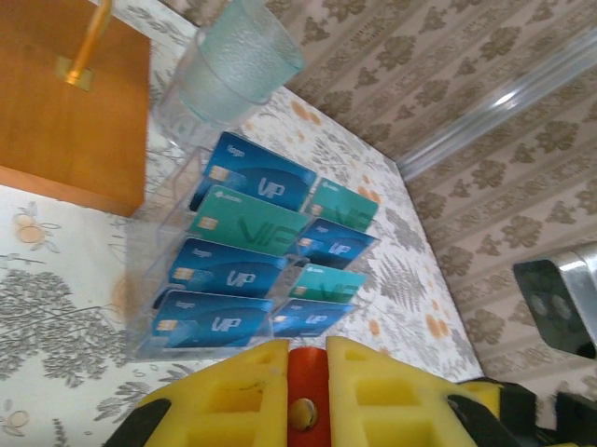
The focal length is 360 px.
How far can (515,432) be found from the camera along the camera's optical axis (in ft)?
0.543

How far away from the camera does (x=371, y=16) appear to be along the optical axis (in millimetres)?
547

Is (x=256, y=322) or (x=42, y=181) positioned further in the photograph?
(x=256, y=322)

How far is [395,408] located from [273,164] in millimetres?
208

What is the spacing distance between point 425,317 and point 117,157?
0.491m

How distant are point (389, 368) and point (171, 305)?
0.176 metres

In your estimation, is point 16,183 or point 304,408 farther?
point 16,183

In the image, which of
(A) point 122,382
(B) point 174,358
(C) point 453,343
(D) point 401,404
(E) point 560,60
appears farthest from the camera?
(E) point 560,60

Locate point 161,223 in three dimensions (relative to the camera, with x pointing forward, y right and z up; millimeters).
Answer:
(230, -89, 0)

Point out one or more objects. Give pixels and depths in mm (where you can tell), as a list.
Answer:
- clear tiered rack (149, 279)
- table (55, 307): 210 mm
- pale glass cup (232, 65)
- card holder (220, 279): 245 mm

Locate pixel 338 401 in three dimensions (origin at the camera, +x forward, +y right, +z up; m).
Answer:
(0.062, 0.006, -0.031)

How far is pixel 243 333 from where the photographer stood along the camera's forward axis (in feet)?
0.893

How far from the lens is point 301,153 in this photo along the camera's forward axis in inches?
21.04

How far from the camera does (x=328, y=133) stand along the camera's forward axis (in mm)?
643

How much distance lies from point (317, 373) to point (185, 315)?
0.570 ft

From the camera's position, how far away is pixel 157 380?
232 mm

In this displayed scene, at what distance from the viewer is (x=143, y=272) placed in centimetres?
24.7

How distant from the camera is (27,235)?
21.8cm
